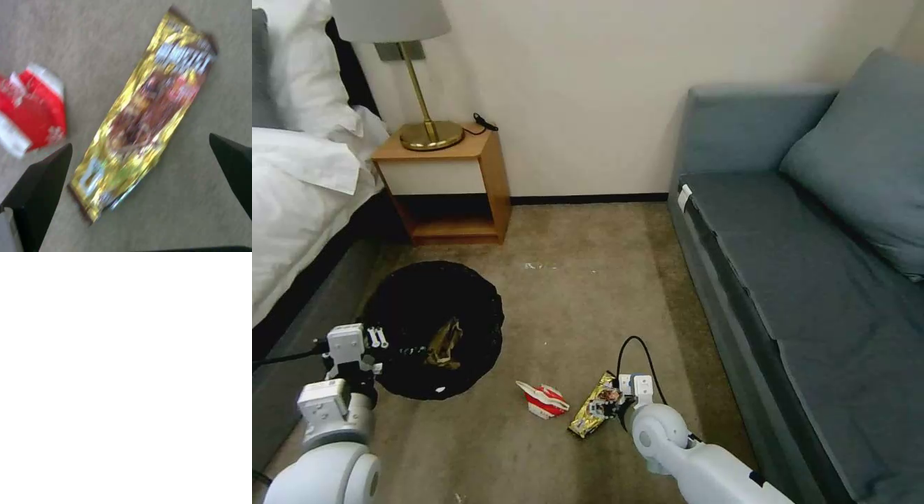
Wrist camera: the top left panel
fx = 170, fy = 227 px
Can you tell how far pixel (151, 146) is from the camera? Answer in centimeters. Around 17.8 centimeters
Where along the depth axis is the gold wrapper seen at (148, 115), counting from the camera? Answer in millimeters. Around 184 millimeters
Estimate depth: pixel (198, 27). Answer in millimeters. Around 193 millimeters
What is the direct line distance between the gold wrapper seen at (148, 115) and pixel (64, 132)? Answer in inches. Around 3.9 inches
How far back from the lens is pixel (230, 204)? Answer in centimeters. Around 16.4 centimeters
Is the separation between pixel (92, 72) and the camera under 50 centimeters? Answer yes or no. Yes
